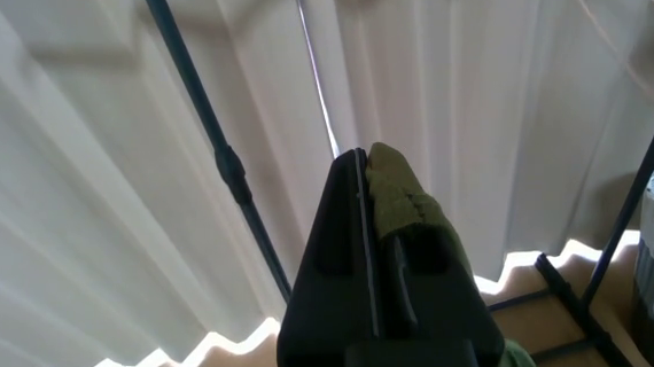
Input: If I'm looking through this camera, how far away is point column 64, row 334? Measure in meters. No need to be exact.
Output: 1.06 m
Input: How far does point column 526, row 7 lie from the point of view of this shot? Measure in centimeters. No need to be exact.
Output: 60 cm
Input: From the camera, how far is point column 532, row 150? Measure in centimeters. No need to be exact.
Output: 86 cm
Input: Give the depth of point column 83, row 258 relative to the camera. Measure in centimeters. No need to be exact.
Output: 85 cm
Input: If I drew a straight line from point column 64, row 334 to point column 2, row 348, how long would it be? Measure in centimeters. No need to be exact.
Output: 17 cm
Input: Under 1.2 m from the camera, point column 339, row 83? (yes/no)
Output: Yes
